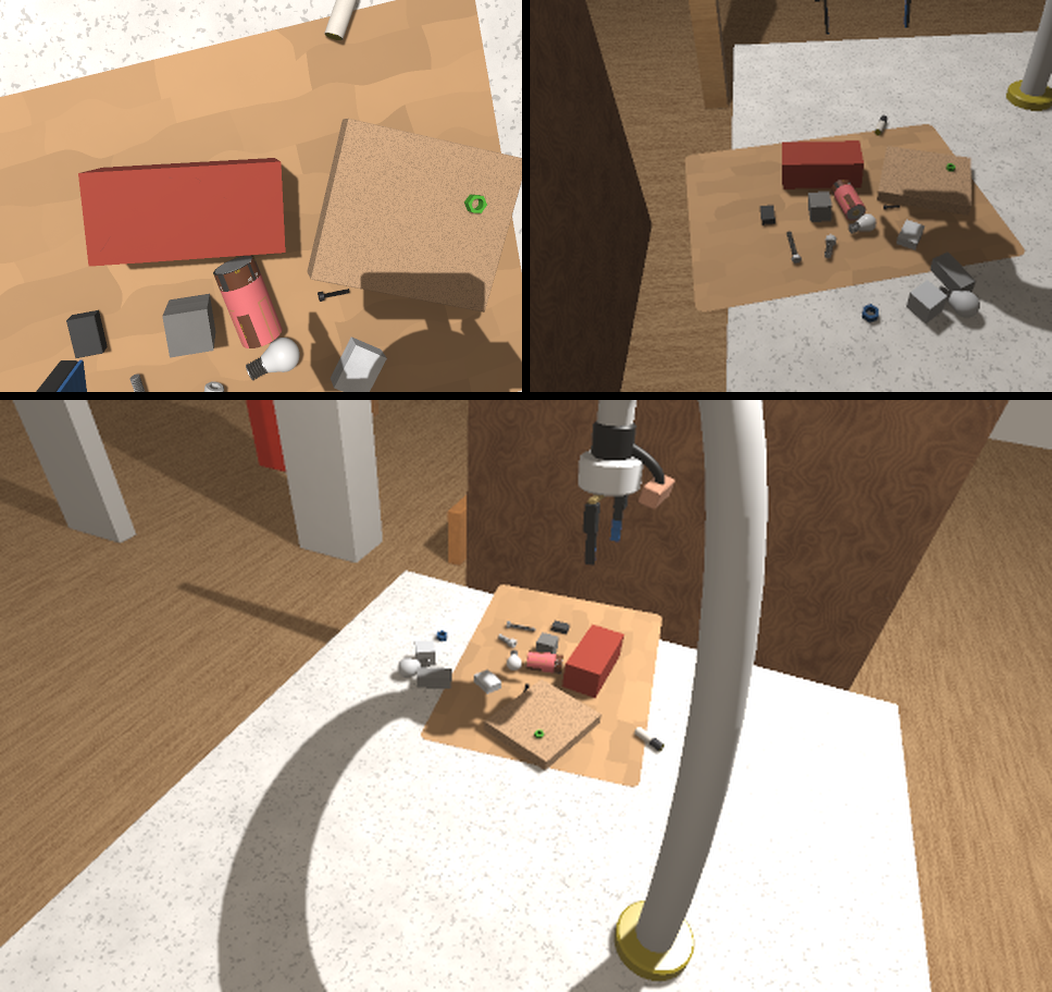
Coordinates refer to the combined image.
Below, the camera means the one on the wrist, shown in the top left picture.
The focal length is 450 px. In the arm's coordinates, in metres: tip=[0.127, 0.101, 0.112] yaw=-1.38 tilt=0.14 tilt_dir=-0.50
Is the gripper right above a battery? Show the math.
Battery: pixel (248, 302)
Spot straight below the gripper: (265, 213)
Offset right in the picture: about -0.012 m
Offset up in the picture: about -0.067 m
Picture right, in the arm's axes = (cos(yaw), sin(yaw)) = (cos(-1.38), sin(-1.38)) = (0.190, -0.982)
Picture up, in the arm's axes = (-sin(yaw), cos(yaw)) = (0.982, 0.190)
Move = offset right * picture right + offset up * picture up = -0.012 * (0.190, -0.982) + (-0.067) * (0.982, 0.190) = (-0.068, -0.001) m
Goal = tip + move = (0.127, 0.101) + (-0.068, -0.001) = (0.059, 0.100) m
Distance to move = sqrt((-0.068)^2 + (-0.001)^2) = 0.068 m
Lined up (within 0.02 m)? 0.068 >= 0.02, so no
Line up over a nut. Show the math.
Nut: pixel (479, 207)
Spot straight below the gripper: (265, 213)
Offset right in the picture: about 0.161 m
Offset up in the picture: about -0.003 m
Picture right, in the arm's axes = (cos(yaw), sin(yaw)) = (cos(-1.38), sin(-1.38)) = (0.190, -0.982)
Picture up, in the arm's axes = (-sin(yaw), cos(yaw)) = (0.982, 0.190)
Move = offset right * picture right + offset up * picture up = 0.161 * (0.190, -0.982) + (-0.003) * (0.982, 0.190) = (0.028, -0.159) m
Goal = tip + move = (0.127, 0.101) + (0.028, -0.159) = (0.155, -0.058) m
Distance to move = sqrt(0.028^2 + (-0.159)^2) = 0.161 m
Lined up before the move (within 0.02 m)? 0.161 >= 0.02, so no
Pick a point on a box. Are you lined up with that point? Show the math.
Box: pixel (413, 216)
Spot straight below the gripper: (265, 213)
Offset right in the picture: about 0.112 m
Offset up in the picture: about -0.008 m
Picture right, in the arm's axes = (cos(yaw), sin(yaw)) = (cos(-1.38), sin(-1.38)) = (0.190, -0.982)
Picture up, in the arm's axes = (-sin(yaw), cos(yaw)) = (0.982, 0.190)
Move = offset right * picture right + offset up * picture up = 0.112 * (0.190, -0.982) + (-0.008) * (0.982, 0.190) = (0.013, -0.112) m
Goal = tip + move = (0.127, 0.101) + (0.013, -0.112) = (0.140, -0.011) m
Distance to move = sqrt(0.013^2 + (-0.112)^2) = 0.113 m
Lined up (within 0.02 m)? 0.113 >= 0.02, so no
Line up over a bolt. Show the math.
Bolt: pixel (332, 294)
Spot straight below the gripper: (265, 213)
Offset right in the picture: about 0.055 m
Offset up in the picture: about -0.074 m
Picture right, in the arm's axes = (cos(yaw), sin(yaw)) = (cos(-1.38), sin(-1.38)) = (0.190, -0.982)
Picture up, in the arm's axes = (-sin(yaw), cos(yaw)) = (0.982, 0.190)
Move = offset right * picture right + offset up * picture up = 0.055 * (0.190, -0.982) + (-0.074) * (0.982, 0.190) = (-0.062, -0.068) m
Goal = tip + move = (0.127, 0.101) + (-0.062, -0.068) = (0.065, 0.033) m
Distance to move = sqrt((-0.062)^2 + (-0.068)^2) = 0.092 m
Lined up before the move (within 0.02 m)? 0.092 >= 0.02, so no
